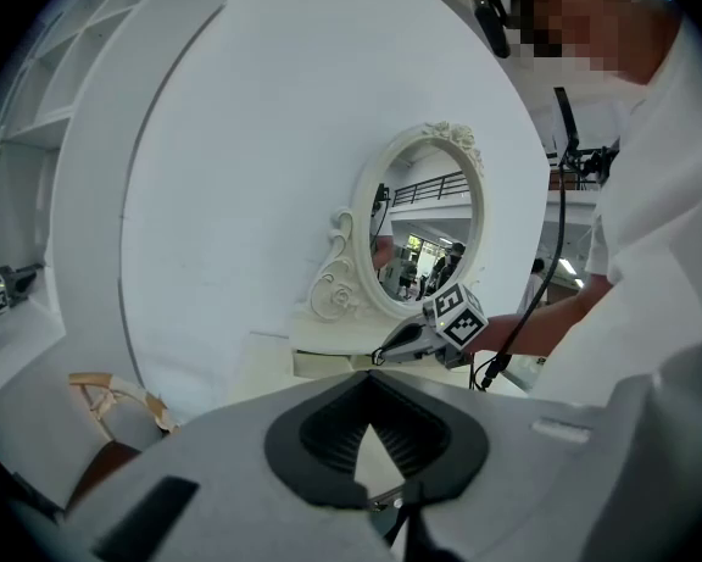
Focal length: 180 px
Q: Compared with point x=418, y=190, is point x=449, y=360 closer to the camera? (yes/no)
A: yes
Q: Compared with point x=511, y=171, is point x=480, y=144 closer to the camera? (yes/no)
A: yes
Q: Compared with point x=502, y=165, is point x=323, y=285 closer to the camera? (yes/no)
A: yes
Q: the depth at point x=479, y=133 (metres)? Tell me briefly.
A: Approximately 0.575 metres.
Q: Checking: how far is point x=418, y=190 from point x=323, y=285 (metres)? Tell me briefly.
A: I'd say 0.476 metres.
